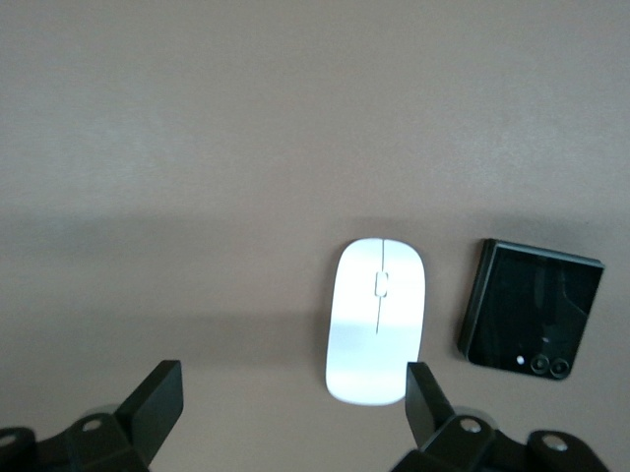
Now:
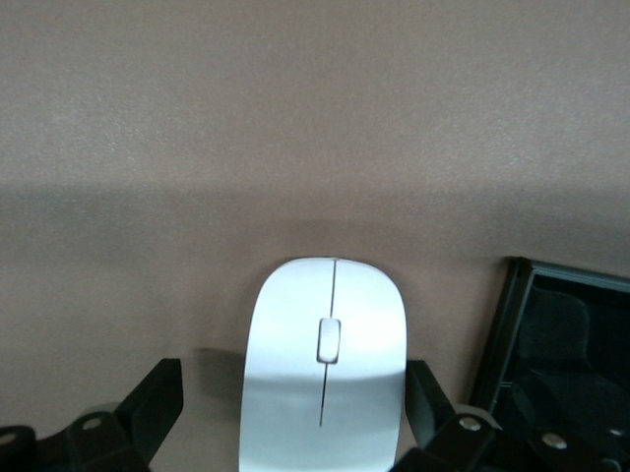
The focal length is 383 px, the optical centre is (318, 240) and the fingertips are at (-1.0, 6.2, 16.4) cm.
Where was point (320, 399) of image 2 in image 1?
[376, 319]
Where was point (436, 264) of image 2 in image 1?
[440, 243]
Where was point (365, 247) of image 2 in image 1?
[398, 233]
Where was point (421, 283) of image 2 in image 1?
[432, 254]
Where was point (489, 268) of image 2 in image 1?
[472, 246]
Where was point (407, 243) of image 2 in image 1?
[423, 230]
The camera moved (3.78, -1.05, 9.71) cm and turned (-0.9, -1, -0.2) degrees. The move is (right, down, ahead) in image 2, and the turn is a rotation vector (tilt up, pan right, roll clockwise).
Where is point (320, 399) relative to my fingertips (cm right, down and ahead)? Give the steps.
Same point in image 1: (376, 319)
Lens distortion: small
Without the rotation = (376, 319) rotated by (0.9, 1, 0.2) degrees = (382, 313)
Parallax in y = 313 - 399 = -86 px
Pixels from centre = 313 - 240 = 73 px
Depth = (focal length * move down - pixels from centre * move ahead) / parallax = (383 * (-1.05) - 73 * 9.71) / (-86) = (-402.15 - 708.83) / (-86) = -1110.98 / (-86) = 12.9 cm
Right of the camera = (x - centre x) * depth / focal length = (320 - 318) * 12.9 / 383 = 0.1 cm
Down from the camera = (y - centre y) * depth / focal length = (399 - 240) * 12.9 / 383 = 5.4 cm
From the fingertips = (right, down, depth) - fingertips = (0.1, 5.4, 12.9) - (-1.0, 6.2, 16.4) = (1.1, -0.8, -3.5) cm
Is that point where the fingertips would close? maybe
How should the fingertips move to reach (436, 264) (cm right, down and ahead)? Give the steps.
Same point in image 1: (440, 243)
Lens distortion: small
Without the rotation = (440, 243) rotated by (0.9, 1, 0.2) degrees = (447, 237)
Parallax in y = 237 - 264 = -27 px
Pixels from centre = 237 - 240 = -3 px
Depth = (focal length * move down - pixels from centre * move ahead) / parallax = (383 * (-1.05) - (-3) * 9.71) / (-27) = (-402.15 - (-29.13)) / (-27) = -373.02 / (-27) = 13.8 cm
Right of the camera = (x - centre x) * depth / focal length = (436 - 318) * 13.8 / 383 = 4.3 cm
Down from the camera = (y - centre y) * depth / focal length = (264 - 240) * 13.8 / 383 = 0.9 cm
From the fingertips = (right, down, depth) - fingertips = (4.3, 0.9, 13.8) - (-1.0, 6.2, 16.4) = (5.3, -5.3, -2.6) cm
Is that point where the fingertips would close? no
